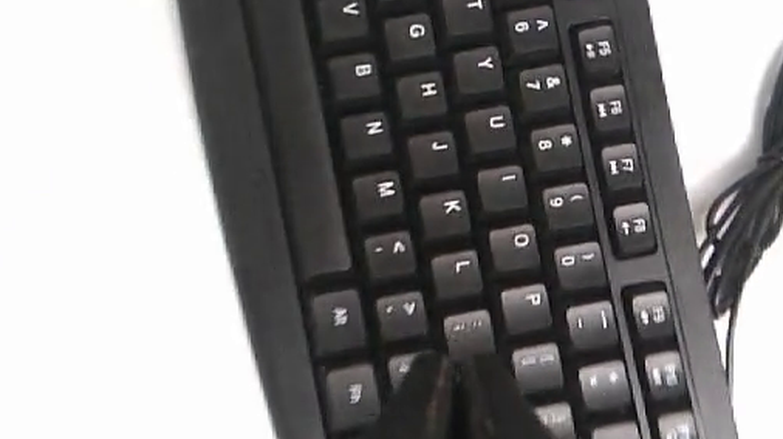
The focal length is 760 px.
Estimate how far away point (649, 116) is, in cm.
23.9
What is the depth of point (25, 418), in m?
0.241
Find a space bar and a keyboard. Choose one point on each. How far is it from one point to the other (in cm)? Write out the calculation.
Space bar: at (282, 50), depth ≈ 23.3 cm
Keyboard: at (434, 108), depth ≈ 23.4 cm
Offset across the image ≈ 5.0 cm
Depth offset = 23.4 - 23.3 = 0.1 cm
Total distance = sqrt(offset across the image^2 + depth offset^2) = sqrt(5.0^2 + 0.1^2) = 5.0 cm
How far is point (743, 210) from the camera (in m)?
0.251
